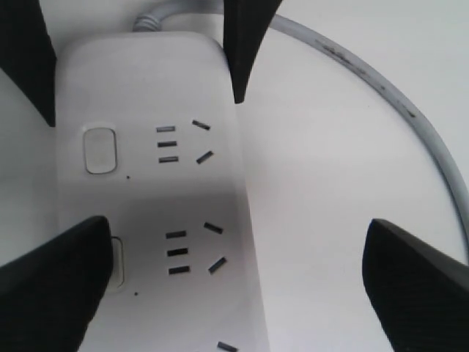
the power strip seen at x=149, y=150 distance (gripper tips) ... 5.3 centimetres
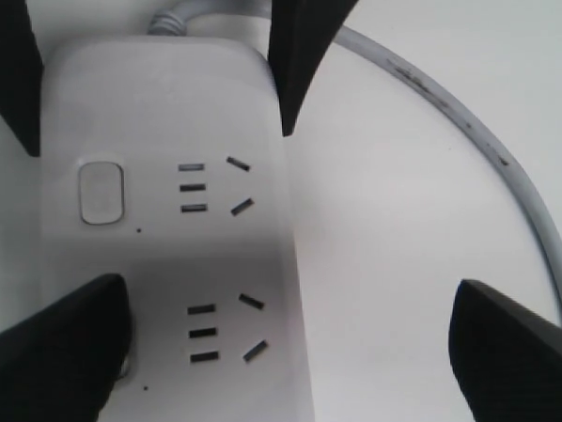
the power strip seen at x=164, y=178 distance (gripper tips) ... 5.3 centimetres
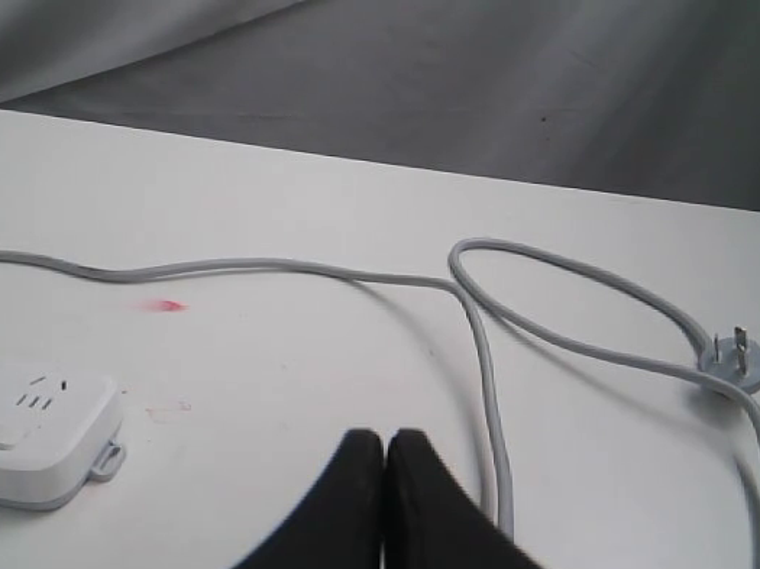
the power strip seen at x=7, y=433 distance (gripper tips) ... 26.7 centimetres
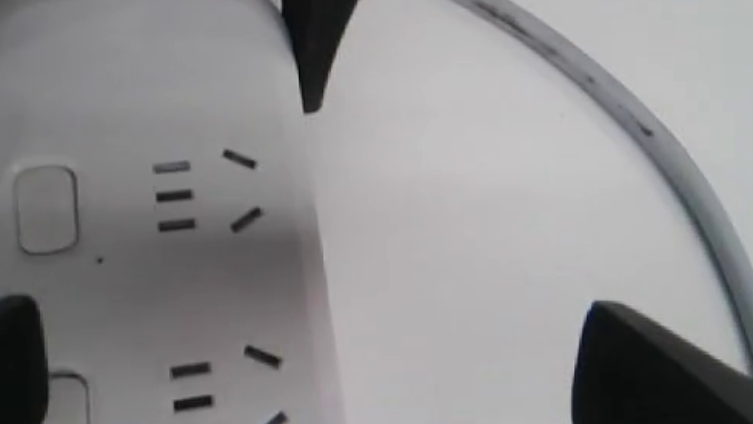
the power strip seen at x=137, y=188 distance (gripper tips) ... 5.6 centimetres
